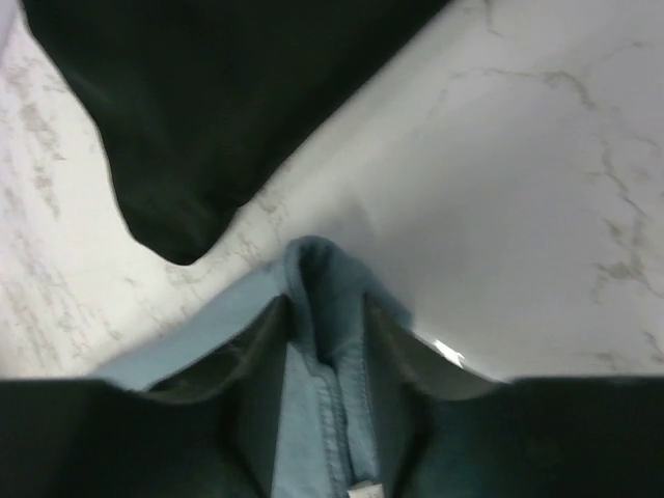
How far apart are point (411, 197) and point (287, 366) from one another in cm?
9.0

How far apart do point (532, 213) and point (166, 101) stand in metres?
0.148

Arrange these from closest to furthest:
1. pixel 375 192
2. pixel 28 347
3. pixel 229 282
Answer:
pixel 375 192, pixel 229 282, pixel 28 347

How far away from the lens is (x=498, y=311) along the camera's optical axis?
0.132 m

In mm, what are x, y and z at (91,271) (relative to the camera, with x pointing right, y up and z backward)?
(-177, -16, -299)

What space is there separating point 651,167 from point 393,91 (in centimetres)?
7.8

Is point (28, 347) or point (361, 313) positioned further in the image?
point (28, 347)

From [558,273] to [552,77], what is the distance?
2.20 inches

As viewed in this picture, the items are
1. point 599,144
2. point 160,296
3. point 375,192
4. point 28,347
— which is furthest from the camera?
point 28,347

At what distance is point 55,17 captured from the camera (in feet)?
0.697

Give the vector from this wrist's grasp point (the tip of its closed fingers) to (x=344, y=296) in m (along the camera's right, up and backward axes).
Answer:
(0.008, 0.002, -0.014)

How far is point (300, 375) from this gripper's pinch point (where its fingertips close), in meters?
0.041

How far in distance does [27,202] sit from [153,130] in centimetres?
25.5

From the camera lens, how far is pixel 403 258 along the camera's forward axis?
0.487 feet

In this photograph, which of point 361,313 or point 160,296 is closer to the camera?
point 361,313

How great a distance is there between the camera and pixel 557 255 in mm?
119

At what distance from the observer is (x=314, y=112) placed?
14.4 centimetres

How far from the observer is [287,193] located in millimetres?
175

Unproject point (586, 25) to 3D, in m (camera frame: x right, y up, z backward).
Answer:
(0.067, 0.059, -0.106)

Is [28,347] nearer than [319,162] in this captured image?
No

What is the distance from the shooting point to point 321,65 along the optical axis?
0.133m

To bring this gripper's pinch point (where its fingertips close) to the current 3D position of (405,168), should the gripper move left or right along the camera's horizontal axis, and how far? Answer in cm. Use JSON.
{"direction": "right", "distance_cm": 2.8}

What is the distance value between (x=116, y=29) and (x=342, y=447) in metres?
0.215

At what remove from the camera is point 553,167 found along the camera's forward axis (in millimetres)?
116

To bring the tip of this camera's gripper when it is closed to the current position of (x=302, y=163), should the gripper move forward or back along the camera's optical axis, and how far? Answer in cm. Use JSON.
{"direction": "forward", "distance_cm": 1.9}

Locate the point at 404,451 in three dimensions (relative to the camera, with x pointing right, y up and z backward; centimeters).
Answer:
(1.4, -3.7, -7.5)

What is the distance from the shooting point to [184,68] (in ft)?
0.538
